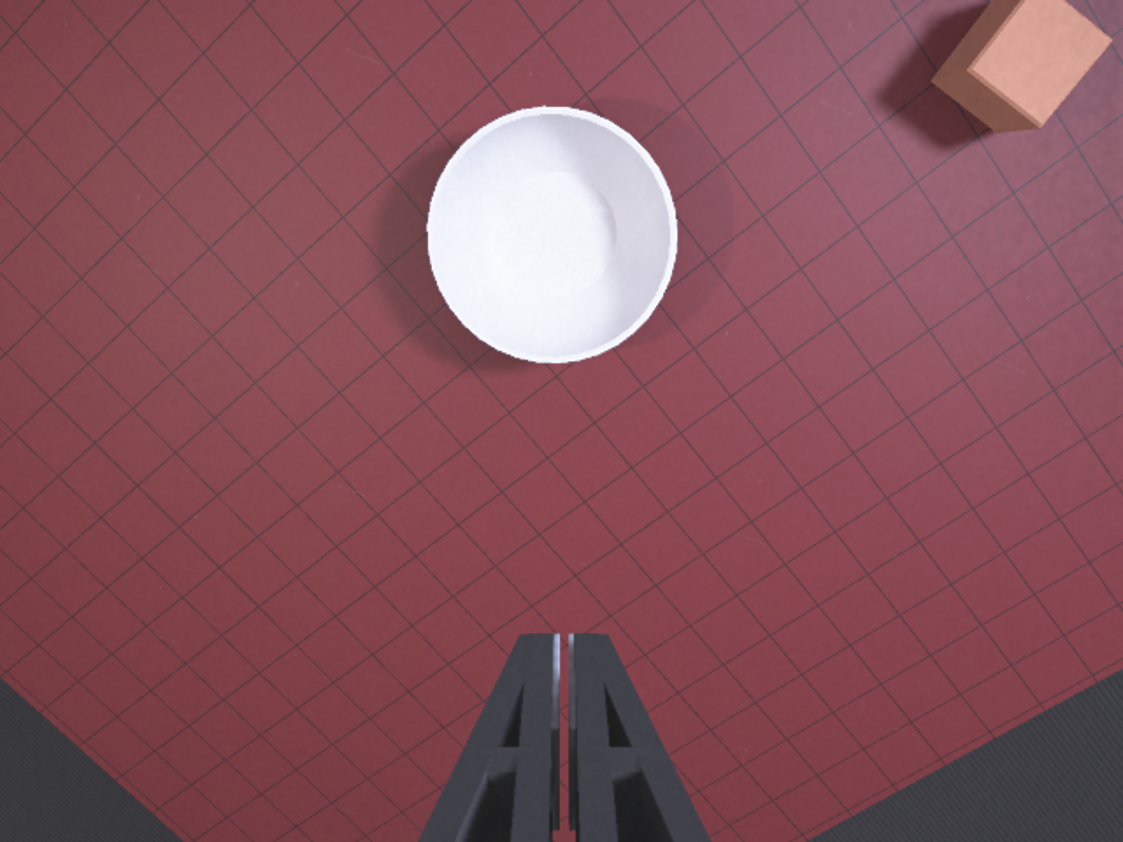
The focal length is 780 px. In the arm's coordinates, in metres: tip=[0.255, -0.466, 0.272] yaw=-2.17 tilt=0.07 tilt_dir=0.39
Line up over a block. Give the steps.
Block: at (1020, 62)
Where the gripper would land: (596, 307)
Error right in the picture ≈ 0.174 m
Error up in the picture ≈ 0.108 m
Picture right, in the arm's axes = (cos(yaw), sin(yaw)) = (cos(-2.17), sin(-2.17)) = (-0.564, -0.826)
Picture up, in the arm's axes = (-sin(yaw), cos(yaw)) = (0.826, -0.564)
Move = error right × picture right + error up × picture up = 0.174 × (-0.564, -0.826) + 0.108 × (0.826, -0.564) = (-0.009, -0.205) m
Goal = tip + move = (0.255, -0.466) + (-0.009, -0.205) = (0.246, -0.671) m
Length of the move = √((-0.009)² + (-0.205)²) = 0.205 m
Already lined up (within 0.02 m)? 0.205 ≥ 0.02, so no
